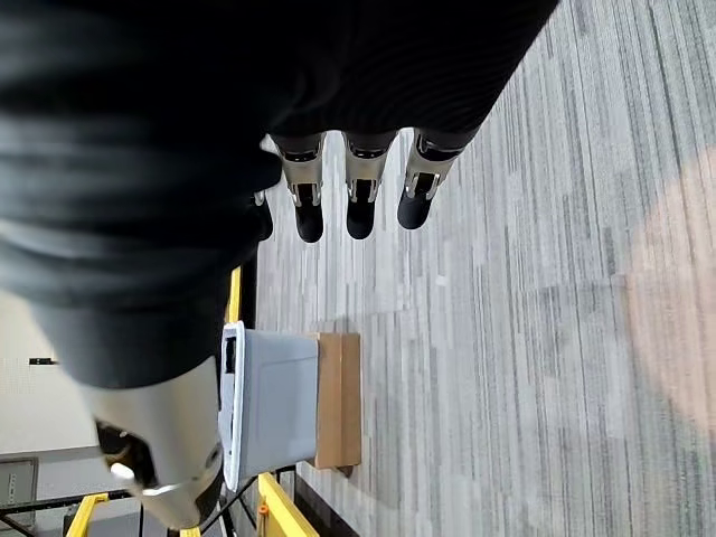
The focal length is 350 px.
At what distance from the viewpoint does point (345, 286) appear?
3.765 feet

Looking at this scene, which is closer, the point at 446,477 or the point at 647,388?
the point at 647,388

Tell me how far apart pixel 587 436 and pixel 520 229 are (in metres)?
0.350

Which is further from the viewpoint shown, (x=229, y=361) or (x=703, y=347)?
(x=229, y=361)

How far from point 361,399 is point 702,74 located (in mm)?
947

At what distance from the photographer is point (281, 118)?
2.40 inches

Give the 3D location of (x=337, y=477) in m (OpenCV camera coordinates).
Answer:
(-0.012, 0.617, 1.141)

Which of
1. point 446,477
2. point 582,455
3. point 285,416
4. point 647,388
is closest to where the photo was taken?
point 647,388

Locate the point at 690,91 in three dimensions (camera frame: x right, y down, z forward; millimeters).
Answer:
(453, -252, 448)

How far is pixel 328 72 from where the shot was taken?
0.061 m

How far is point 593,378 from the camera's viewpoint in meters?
0.536

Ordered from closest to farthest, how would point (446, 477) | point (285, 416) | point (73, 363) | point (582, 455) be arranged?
point (73, 363), point (582, 455), point (446, 477), point (285, 416)

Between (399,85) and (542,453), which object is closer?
(399,85)

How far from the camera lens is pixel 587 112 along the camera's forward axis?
552 millimetres

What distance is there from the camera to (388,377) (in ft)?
3.095

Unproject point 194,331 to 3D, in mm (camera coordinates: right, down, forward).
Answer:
(-27, 9, 66)

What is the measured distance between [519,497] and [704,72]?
0.689 meters

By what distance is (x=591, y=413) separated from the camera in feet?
1.758

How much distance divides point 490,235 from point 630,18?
370mm

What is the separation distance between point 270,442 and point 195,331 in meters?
0.964

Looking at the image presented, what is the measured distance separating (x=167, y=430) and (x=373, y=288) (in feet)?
3.129

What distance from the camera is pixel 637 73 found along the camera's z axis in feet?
1.640

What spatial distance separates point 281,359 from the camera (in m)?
0.973
